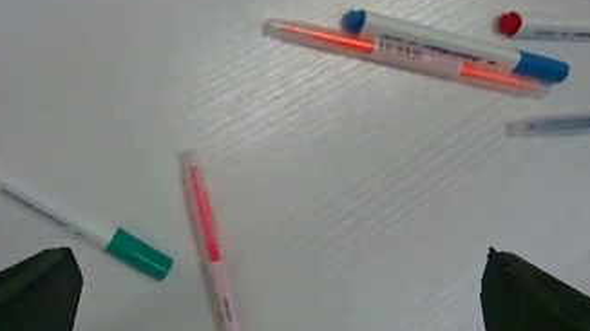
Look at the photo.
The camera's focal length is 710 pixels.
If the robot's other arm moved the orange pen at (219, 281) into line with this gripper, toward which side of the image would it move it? right
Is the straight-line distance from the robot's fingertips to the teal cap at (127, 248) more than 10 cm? Yes.
